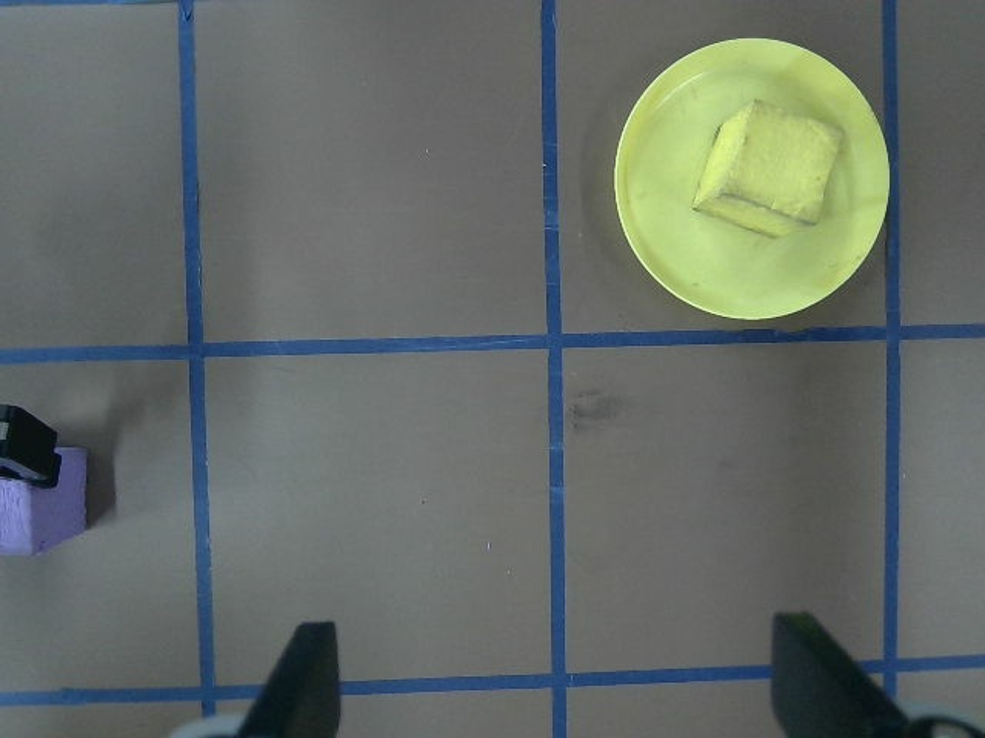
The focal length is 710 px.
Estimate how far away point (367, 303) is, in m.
0.482
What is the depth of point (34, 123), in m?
0.468
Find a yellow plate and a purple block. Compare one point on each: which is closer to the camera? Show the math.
Yellow plate: pixel (733, 272), depth ≈ 48.5 cm
Purple block: pixel (39, 518), depth ≈ 43.7 cm
Compare the depths: 43.7 < 48.5
Answer: purple block
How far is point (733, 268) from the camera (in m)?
0.485
